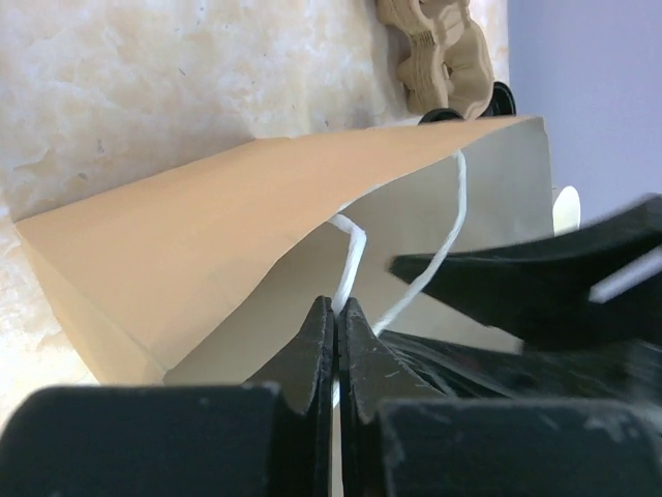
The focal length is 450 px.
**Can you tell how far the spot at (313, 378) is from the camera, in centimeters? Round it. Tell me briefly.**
The spot at (313, 378) sits 8 cm from the camera.

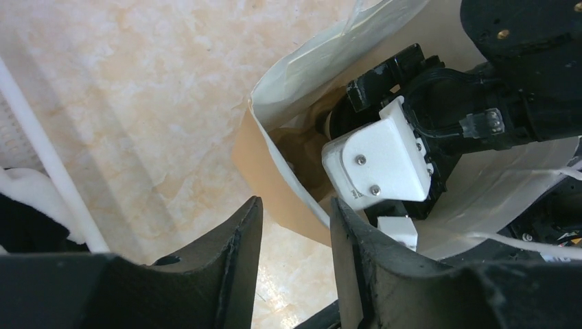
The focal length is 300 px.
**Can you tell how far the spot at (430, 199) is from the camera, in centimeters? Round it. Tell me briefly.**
The spot at (430, 199) sits 22 cm from the camera.

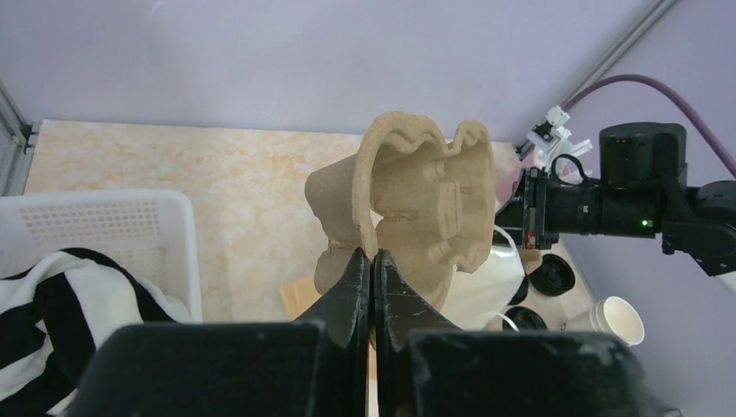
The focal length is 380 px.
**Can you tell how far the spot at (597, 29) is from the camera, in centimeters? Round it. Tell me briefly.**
The spot at (597, 29) sits 82 cm from the camera.

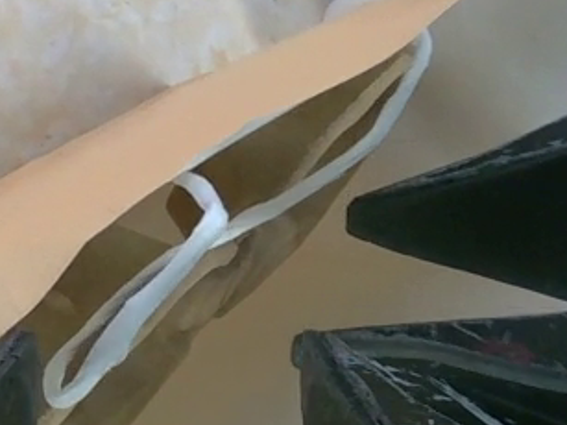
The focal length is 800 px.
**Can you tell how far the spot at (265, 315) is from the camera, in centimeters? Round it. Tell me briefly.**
The spot at (265, 315) sits 29 cm from the camera.

